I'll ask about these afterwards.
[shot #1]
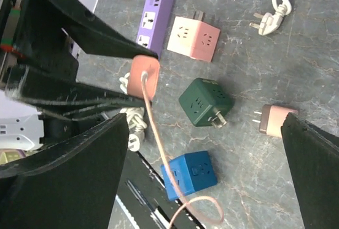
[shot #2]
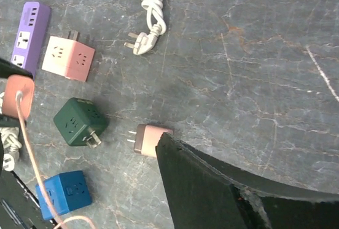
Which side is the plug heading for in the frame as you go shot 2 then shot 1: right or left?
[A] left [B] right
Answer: B
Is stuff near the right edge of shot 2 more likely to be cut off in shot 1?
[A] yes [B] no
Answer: A
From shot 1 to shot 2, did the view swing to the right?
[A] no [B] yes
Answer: B
